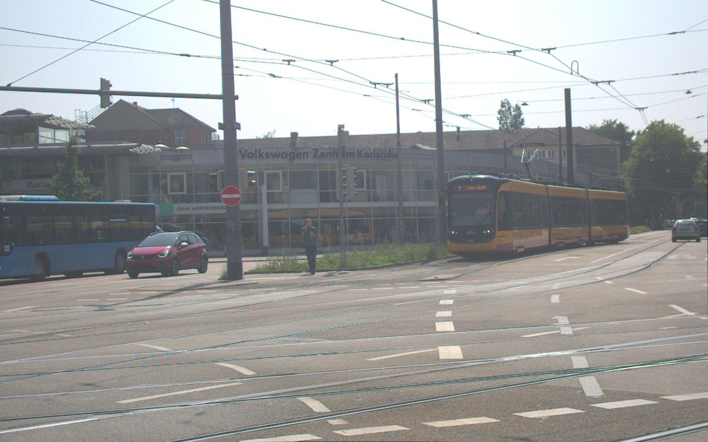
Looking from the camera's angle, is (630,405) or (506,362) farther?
(506,362)

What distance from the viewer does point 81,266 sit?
46.5 m

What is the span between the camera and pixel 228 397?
36.1 feet

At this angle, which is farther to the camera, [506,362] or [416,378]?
[506,362]

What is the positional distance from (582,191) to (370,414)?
59.0 metres

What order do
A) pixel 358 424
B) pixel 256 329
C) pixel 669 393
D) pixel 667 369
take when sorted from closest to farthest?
pixel 358 424 < pixel 669 393 < pixel 667 369 < pixel 256 329

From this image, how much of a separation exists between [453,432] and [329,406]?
1.58 metres

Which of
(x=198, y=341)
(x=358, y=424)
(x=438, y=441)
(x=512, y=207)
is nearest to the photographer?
(x=438, y=441)

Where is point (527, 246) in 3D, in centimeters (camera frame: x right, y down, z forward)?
(731, 125, 5247)

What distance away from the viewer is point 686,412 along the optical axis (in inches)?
364

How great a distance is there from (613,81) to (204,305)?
17.2 metres

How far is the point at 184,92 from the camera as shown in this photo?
3718cm

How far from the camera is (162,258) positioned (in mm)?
43095

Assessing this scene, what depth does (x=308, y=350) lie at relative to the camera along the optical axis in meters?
15.0

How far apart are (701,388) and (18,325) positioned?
13.2m

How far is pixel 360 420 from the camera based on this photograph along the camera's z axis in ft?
31.3

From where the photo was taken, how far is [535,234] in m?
54.3

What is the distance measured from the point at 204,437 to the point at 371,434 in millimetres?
1180

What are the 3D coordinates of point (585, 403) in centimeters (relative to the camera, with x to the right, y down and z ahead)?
(182, 145, 987)

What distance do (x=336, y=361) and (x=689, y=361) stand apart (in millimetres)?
3696

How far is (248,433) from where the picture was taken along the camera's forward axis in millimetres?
9112

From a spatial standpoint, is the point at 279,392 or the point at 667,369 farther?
the point at 667,369

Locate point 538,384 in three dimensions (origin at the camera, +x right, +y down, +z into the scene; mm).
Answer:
(1684, 1500, 11359)
